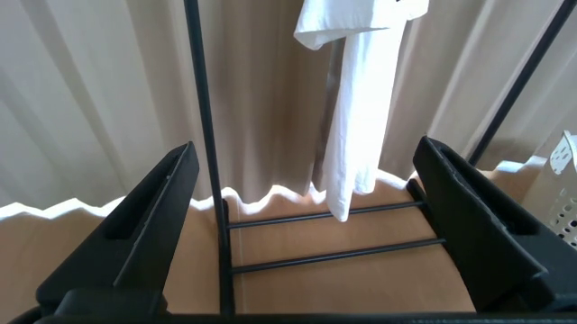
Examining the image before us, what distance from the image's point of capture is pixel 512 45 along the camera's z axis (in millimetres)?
873

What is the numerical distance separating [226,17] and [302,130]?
15.51 inches

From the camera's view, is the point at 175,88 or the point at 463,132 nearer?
the point at 175,88

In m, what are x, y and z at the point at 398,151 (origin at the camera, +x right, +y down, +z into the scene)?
(0.428, -0.033, 1.129)

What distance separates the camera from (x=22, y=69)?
0.692 m

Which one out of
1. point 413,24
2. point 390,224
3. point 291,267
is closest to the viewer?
point 413,24

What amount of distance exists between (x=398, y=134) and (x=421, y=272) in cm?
47.6

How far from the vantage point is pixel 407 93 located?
97.6 cm

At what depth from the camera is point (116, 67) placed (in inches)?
28.45

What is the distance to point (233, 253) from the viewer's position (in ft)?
3.138

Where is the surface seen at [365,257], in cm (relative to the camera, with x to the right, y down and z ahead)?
(25.6, 31.6, 95.4)

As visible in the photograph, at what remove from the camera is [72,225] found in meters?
1.008

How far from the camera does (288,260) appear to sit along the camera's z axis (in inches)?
36.69

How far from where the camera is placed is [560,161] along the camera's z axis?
0.837 metres

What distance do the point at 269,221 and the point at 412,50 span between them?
69.7 centimetres

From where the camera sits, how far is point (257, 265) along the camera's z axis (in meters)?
0.919

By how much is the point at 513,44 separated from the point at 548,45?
0.921 ft

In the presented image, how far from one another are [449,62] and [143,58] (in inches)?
33.25

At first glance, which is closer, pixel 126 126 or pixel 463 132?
pixel 126 126

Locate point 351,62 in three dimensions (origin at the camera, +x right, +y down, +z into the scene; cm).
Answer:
(9.2, -13.9, 42.2)

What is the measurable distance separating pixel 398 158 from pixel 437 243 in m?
0.337

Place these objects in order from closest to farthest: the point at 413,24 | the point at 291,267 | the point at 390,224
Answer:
the point at 413,24 → the point at 291,267 → the point at 390,224
